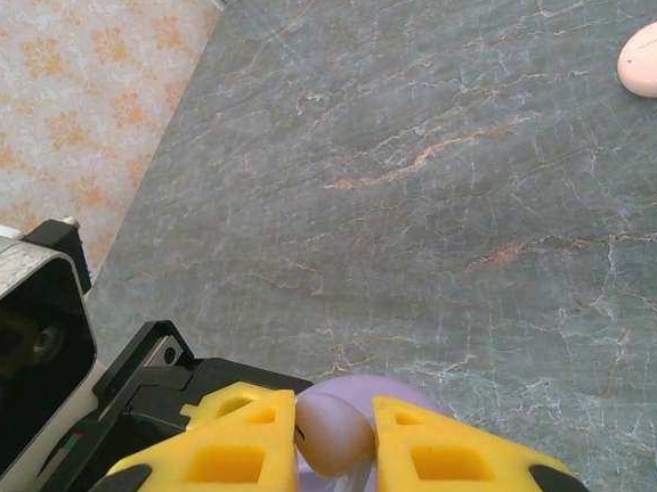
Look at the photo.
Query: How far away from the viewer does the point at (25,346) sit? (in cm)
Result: The point at (25,346) sits about 9.5 cm away.
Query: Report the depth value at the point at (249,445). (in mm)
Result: 70 mm from the camera.
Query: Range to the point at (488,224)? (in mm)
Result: The depth is 311 mm.
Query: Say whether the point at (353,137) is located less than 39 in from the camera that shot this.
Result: Yes.
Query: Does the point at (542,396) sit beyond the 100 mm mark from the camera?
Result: Yes.
